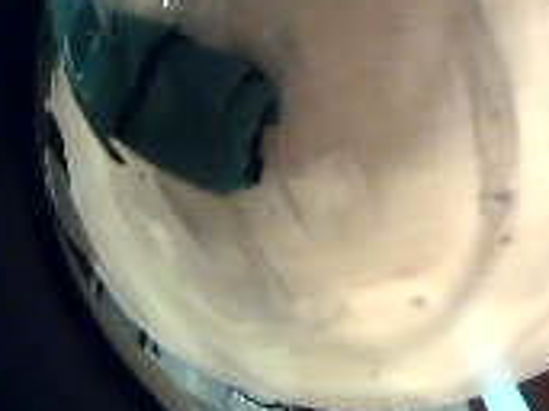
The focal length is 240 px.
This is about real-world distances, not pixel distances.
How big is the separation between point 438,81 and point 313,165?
4.4cm

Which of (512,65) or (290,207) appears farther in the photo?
(290,207)

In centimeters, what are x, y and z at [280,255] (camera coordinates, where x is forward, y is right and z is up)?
(10.7, 0.1, -1.9)

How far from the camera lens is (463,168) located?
0.059 metres

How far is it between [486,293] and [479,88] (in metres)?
0.097

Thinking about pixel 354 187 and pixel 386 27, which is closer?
pixel 386 27

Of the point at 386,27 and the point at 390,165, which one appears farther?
the point at 390,165

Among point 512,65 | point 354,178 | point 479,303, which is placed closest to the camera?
point 512,65

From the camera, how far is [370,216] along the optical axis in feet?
0.263

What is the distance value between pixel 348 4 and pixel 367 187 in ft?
0.173

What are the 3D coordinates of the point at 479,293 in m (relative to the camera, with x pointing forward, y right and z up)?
(0.090, 0.078, -0.049)

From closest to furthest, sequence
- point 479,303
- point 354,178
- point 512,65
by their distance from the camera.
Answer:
point 512,65 → point 354,178 → point 479,303

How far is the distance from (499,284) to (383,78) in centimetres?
10.3

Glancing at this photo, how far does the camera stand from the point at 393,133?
0.201ft

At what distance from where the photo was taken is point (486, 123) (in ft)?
0.157

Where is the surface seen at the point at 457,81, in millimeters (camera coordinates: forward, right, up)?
(46, 44, 31)

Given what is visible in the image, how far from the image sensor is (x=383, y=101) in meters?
0.057

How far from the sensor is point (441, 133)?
5.6 centimetres

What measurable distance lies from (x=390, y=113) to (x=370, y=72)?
1.3 centimetres

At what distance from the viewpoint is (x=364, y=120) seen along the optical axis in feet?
0.205

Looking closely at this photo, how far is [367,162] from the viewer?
2.72 inches

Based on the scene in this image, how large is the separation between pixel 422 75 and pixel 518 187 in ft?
0.175

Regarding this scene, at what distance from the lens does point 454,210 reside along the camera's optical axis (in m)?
0.068
